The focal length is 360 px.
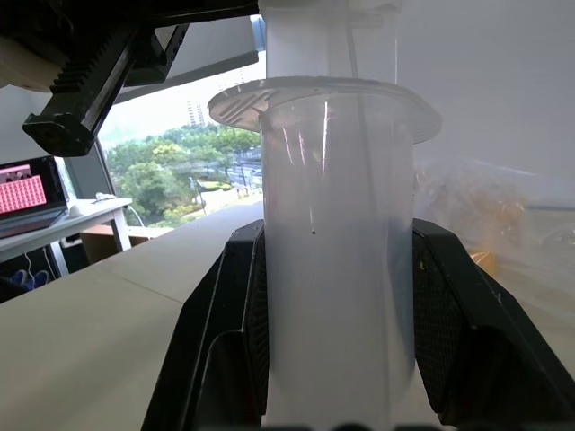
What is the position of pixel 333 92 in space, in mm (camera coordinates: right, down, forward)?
(11, -26, 75)

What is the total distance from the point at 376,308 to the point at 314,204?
2.6 cm

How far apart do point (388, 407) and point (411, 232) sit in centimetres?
3.8

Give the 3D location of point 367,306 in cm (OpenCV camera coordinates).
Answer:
(1.8, 1.9, 7.5)

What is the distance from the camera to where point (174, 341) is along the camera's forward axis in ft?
0.198

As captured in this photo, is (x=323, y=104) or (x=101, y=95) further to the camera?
(x=101, y=95)

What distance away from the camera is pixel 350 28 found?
8.3 centimetres

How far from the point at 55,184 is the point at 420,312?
1.109 meters

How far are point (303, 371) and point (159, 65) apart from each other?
4.49 inches

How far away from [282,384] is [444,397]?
35 millimetres

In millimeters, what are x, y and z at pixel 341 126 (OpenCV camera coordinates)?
(13, -19, 75)

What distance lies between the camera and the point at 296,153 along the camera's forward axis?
0.078 m

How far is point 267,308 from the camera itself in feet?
0.271

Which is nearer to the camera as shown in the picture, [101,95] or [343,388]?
[343,388]

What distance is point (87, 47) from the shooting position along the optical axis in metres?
0.104

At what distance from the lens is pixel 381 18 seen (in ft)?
0.274

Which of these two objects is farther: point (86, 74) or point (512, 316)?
point (86, 74)

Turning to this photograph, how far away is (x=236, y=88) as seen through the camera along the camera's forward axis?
0.251ft

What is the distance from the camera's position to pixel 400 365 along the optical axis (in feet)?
0.252

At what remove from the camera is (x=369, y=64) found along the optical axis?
0.083m

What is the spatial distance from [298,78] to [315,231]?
3.2 cm
